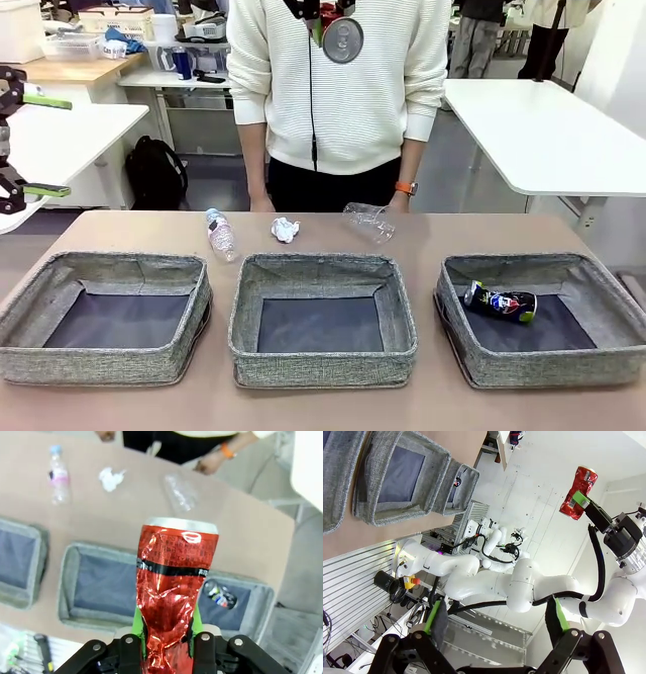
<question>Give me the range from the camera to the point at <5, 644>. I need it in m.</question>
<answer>0.59 meters</answer>
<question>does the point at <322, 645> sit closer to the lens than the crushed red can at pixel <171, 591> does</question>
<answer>No</answer>
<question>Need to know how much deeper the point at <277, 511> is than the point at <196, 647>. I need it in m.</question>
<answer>0.59 meters</answer>
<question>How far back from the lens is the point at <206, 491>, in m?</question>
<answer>0.62 meters</answer>
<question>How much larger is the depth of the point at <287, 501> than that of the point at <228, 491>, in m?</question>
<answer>0.42 meters</answer>
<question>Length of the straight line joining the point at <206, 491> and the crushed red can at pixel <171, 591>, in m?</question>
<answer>0.56 meters</answer>
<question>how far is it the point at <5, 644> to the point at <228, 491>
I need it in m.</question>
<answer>0.97 meters</answer>
